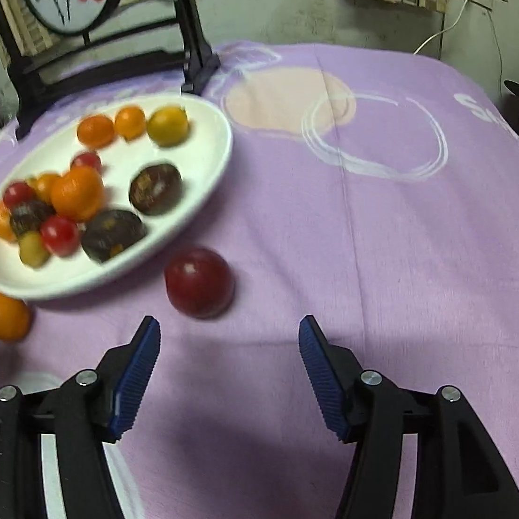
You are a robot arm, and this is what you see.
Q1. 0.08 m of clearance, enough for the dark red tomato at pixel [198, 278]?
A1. yes

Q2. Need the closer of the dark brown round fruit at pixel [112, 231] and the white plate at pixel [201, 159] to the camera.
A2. the dark brown round fruit

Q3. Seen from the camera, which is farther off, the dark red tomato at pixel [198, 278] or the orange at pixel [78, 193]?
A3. the orange

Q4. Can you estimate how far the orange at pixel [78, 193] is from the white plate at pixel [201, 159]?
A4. 10.4 cm

